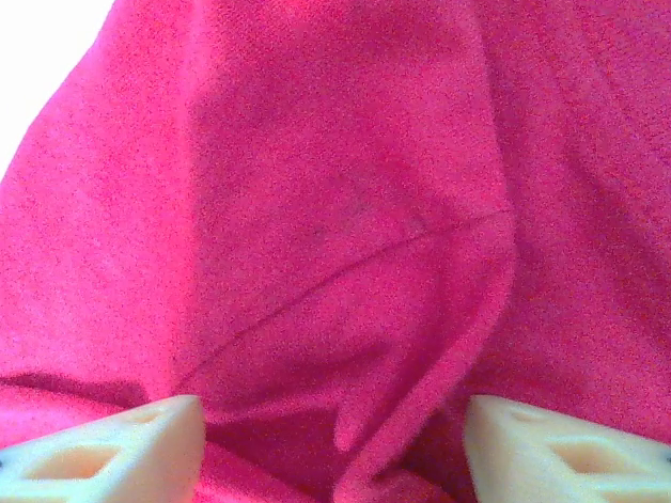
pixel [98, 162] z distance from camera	0.113 meters
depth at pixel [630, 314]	0.087 meters
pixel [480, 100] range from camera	0.093 meters
